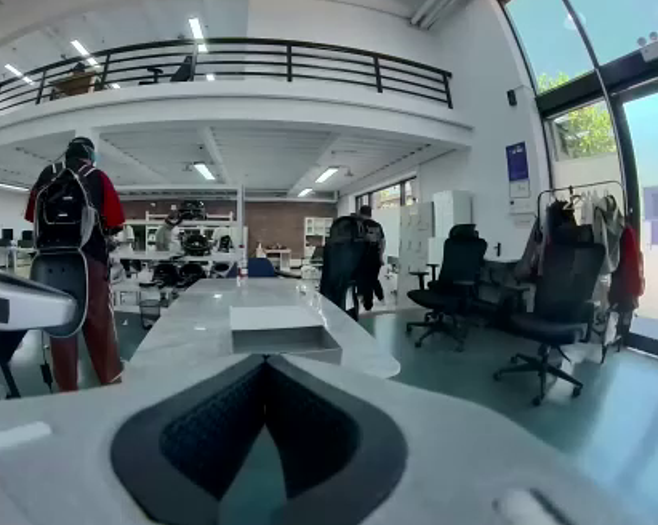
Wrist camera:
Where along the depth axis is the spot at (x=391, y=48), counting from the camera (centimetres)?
299.3 cm
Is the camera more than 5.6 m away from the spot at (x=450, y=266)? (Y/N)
N
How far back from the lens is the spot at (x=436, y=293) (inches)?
96.9 in
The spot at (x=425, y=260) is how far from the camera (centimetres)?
389.7 cm
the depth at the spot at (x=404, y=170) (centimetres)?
478.7 cm
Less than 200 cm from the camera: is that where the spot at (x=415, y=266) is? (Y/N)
N
